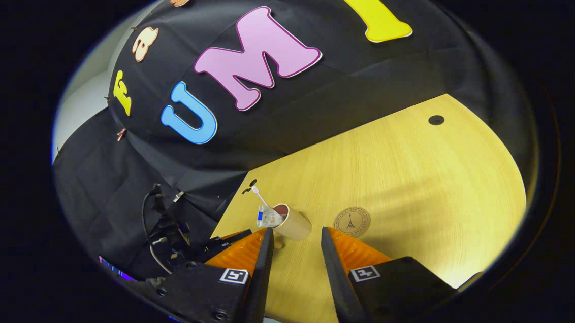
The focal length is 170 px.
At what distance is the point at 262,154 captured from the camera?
29.86 inches

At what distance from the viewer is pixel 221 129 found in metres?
0.66

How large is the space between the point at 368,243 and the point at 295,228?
0.16m

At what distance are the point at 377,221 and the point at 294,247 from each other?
21.0 centimetres

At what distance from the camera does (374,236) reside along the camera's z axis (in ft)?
0.83

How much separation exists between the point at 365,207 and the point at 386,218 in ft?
0.21

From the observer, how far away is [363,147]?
0.47 metres

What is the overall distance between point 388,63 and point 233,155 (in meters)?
0.79

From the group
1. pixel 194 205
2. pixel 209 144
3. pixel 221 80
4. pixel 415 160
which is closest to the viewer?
pixel 415 160

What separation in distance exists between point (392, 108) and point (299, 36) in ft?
1.32

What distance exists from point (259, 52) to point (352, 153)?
46.1 centimetres

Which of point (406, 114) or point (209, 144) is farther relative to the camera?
point (209, 144)

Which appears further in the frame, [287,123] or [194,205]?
[194,205]

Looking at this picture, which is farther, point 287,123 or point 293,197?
point 287,123

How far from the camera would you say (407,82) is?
0.36 meters

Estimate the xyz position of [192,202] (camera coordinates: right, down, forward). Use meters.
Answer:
(-0.695, 0.343, 1.030)

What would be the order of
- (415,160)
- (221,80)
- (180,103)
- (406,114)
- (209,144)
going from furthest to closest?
(209,144) → (180,103) → (221,80) → (406,114) → (415,160)

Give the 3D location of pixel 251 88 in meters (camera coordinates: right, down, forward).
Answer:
(-0.123, -0.280, 0.498)

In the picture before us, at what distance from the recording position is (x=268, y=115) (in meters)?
0.58

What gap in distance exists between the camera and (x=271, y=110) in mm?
560

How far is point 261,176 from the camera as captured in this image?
798 millimetres

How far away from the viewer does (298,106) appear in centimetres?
53.1

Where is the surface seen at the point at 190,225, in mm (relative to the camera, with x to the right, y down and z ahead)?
(-686, 515, 927)
